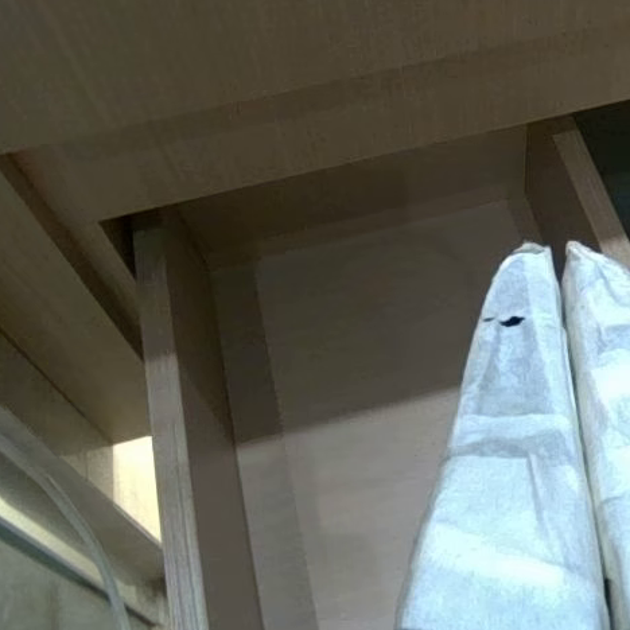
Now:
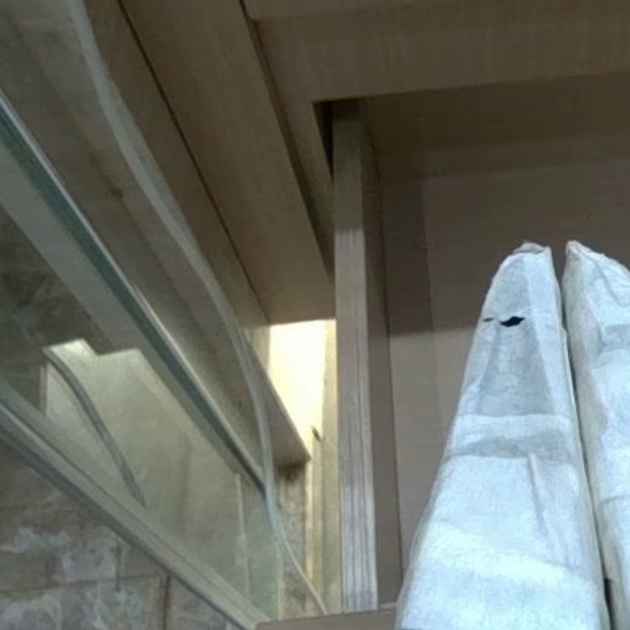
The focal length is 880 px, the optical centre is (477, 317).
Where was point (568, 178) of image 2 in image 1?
[409, 241]
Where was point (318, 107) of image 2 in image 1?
[108, 224]
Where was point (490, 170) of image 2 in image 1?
[326, 243]
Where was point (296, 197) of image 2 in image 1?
[102, 318]
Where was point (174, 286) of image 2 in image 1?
out of view
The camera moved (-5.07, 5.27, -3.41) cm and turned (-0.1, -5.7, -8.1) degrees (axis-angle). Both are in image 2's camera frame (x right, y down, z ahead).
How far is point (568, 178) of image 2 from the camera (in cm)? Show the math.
Same point in image 1: (409, 241)
Lens distortion: small
Corrected for the turn = (409, 241) rotated by (0.1, 5.7, 8.1) degrees = (508, 237)
Disparity in x = 508 - 568 = -60 px
Pixels from centre = 508 - 477 = 31 px
Depth = (focal length * move right - pixels from centre * move ahead) / disparity = (880 * (-5.07) - 31 * (-3.41)) / (-60) = (-4461.6 - (-105.71)) / (-60) = -4355.89 / (-60) = 72.6 cm
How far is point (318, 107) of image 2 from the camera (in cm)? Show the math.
Same point in image 1: (108, 224)
Lens distortion: small
Corrected for the turn = (108, 224) rotated by (0.1, 5.7, 8.1) degrees = (223, 182)
Disparity in x = 223 - 318 = -95 px
Pixels from centre = 223 - 477 = -254 px
Depth = (focal length * move right - pixels from centre * move ahead) / disparity = (880 * (-5.07) - (-254) * (-3.41)) / (-95) = (-4461.6 - 866.14) / (-95) = -5327.74 / (-95) = 56.1 cm
